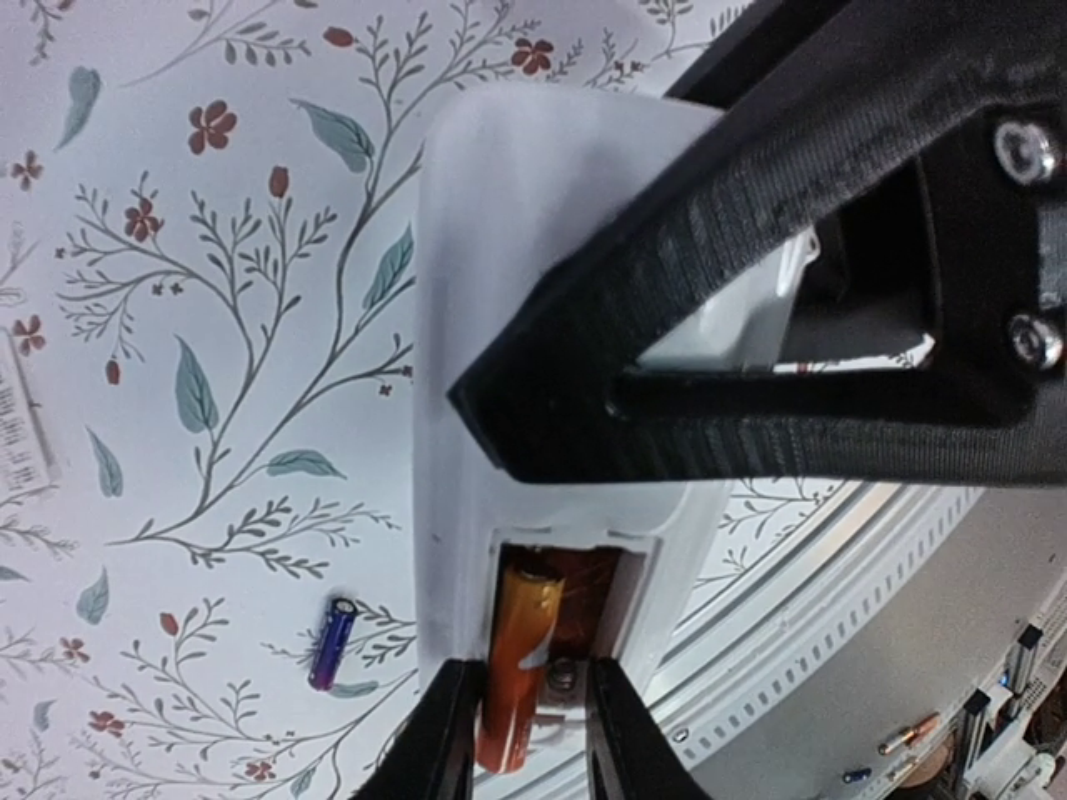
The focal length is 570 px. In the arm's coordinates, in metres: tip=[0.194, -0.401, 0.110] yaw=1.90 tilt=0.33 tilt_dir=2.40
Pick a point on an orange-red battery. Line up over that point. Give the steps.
Orange-red battery: at (530, 587)
Where the gripper would land: (530, 685)
Error right in the image ~ -0.001 m
Error up in the image ~ 0.026 m
Image right, in the arm's axes = (cos(yaw), sin(yaw)) = (cos(1.90), sin(1.90)) = (-0.323, 0.946)
Image up, in the arm's axes = (-sin(yaw), cos(yaw)) = (-0.946, -0.323)
Move = error right * image right + error up * image up = -0.001 * (-0.323, 0.946) + 0.026 * (-0.946, -0.323) = (-0.024, -0.009) m
Goal = tip + move = (0.194, -0.401) + (-0.024, -0.009) = (0.170, -0.410) m
Distance to move = sqrt((-0.024)**2 + (-0.009)**2) = 0.026 m
Lined up before moving (within 0.02 m)? 0.026 >= 0.02, so no
